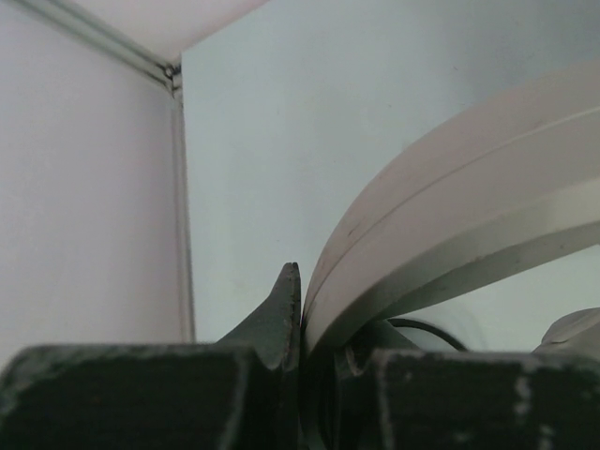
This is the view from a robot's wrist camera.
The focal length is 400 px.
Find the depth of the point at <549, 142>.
Around 6.1 centimeters.

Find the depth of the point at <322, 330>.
Around 8.2 centimeters.

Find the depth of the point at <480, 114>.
Around 7.6 centimeters.

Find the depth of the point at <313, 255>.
Around 45.6 centimeters.

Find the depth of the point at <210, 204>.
Around 55.3 centimeters.

